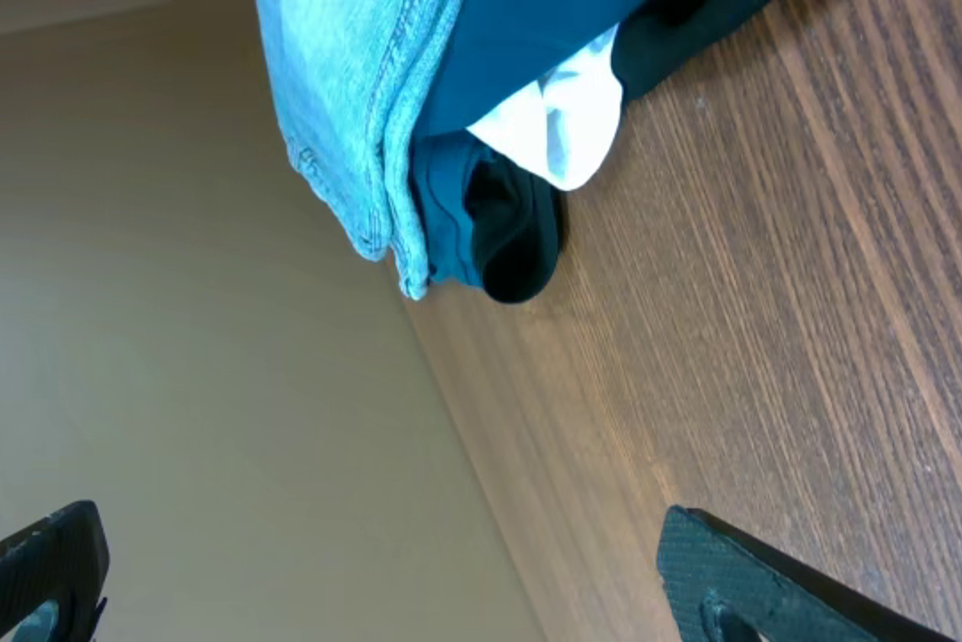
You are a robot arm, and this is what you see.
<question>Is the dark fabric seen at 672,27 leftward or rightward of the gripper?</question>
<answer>right</answer>
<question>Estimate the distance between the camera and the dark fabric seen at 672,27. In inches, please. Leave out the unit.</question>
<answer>5.5</answer>
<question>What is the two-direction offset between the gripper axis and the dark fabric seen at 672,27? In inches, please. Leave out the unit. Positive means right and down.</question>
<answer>[2.6, -3.1]</answer>
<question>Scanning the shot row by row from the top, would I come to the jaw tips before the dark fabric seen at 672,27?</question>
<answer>no</answer>
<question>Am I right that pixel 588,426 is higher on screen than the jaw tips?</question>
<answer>yes</answer>
